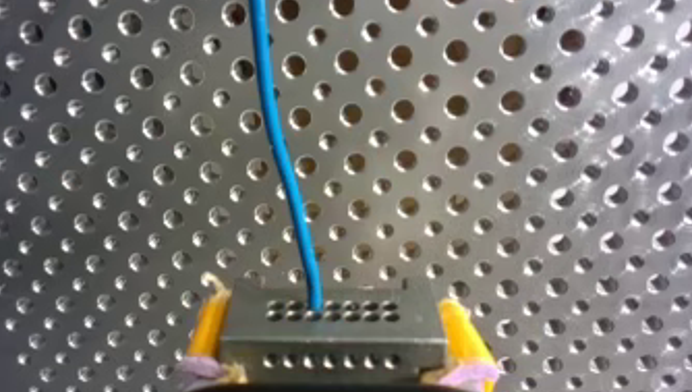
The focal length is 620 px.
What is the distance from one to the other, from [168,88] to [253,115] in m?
0.034

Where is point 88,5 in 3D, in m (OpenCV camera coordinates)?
(-0.097, -0.071, 0.235)

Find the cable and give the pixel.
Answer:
(284, 156)

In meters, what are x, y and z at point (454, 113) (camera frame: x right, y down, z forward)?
(0.042, -0.032, 0.246)

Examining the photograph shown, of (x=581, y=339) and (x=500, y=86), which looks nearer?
(x=500, y=86)

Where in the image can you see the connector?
(326, 318)

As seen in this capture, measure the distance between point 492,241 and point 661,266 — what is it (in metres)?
0.070

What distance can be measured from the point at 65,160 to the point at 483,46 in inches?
6.86

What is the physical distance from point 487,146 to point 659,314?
0.107m

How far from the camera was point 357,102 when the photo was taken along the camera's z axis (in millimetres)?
243

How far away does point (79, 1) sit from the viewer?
9.25 inches

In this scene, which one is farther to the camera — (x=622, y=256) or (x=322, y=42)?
(x=622, y=256)

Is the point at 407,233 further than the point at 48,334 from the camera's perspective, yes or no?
No

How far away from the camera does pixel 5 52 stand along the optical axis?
244 millimetres

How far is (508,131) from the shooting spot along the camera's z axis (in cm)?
24.3

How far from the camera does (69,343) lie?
0.295 metres

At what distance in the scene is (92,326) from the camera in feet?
0.954

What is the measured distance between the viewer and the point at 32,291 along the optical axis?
28.5 cm

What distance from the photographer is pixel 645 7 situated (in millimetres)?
224

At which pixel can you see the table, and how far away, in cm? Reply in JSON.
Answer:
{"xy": [556, 166], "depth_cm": 24.7}
